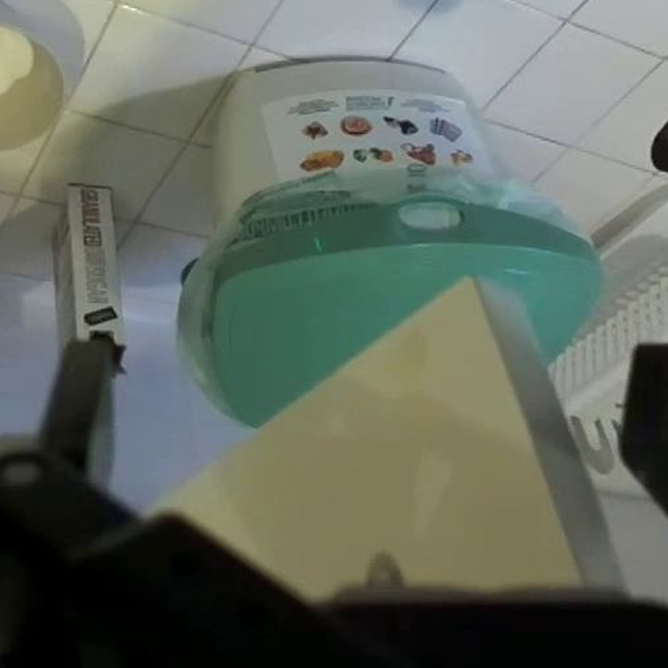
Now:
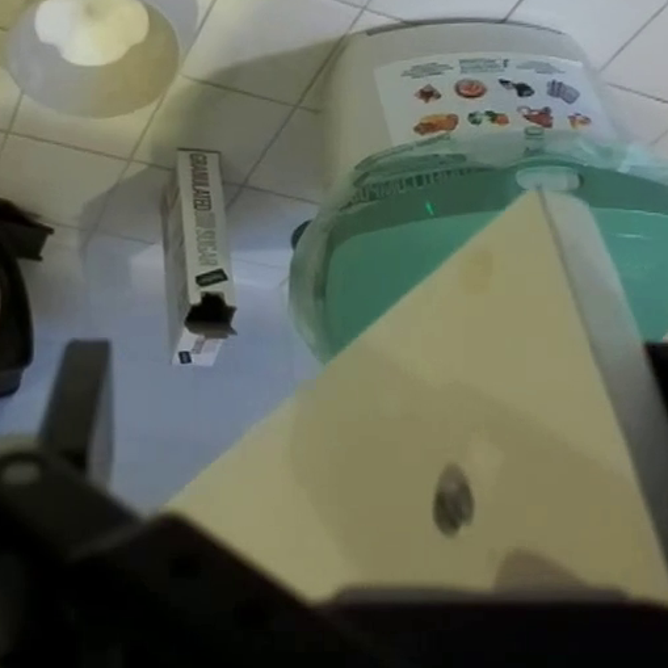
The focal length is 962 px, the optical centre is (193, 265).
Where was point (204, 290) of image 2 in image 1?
[92, 329]
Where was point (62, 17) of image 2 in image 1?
out of view
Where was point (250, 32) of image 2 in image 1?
[138, 67]
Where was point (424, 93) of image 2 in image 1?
[311, 130]
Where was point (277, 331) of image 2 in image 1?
[169, 369]
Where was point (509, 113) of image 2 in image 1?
[393, 150]
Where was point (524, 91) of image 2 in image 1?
[408, 128]
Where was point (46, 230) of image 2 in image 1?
out of view
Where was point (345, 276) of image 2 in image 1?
[234, 314]
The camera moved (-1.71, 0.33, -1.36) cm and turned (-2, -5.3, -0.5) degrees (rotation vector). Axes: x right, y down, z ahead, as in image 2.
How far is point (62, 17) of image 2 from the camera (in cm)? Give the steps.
Same point in image 1: out of view, so can't triangulate
Depth by eye ≈ 71.0 cm
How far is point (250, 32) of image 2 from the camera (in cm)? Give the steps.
Same point in image 1: (138, 67)
Lens distortion: small
With the camera's turn undone = (138, 67) rotated by (2, 5.3, 0.5) degrees = (229, 32)
Shift in x = 229 - 250 = -21 px
Pixels from centre = 229 - 193 = 36 px
Depth = (focal length * move right - pixels from centre * move ahead) / shift = (962 * (-1.71) - 36 * (-1.36)) / (-21) = (-1645.02 - (-48.96)) / (-21) = -1596.06 / (-21) = 76.0 cm
